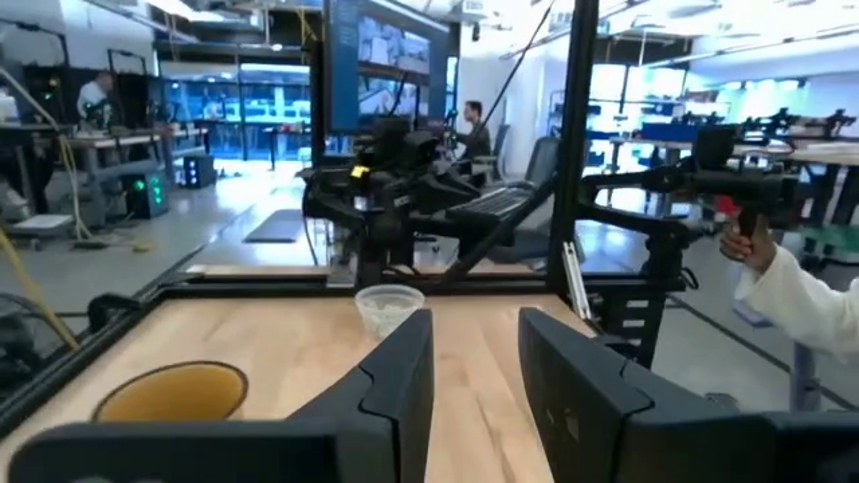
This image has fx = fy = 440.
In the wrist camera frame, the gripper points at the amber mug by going down.
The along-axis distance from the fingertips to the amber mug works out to 0.236 metres.
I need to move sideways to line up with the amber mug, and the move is 0.243 metres to the left.
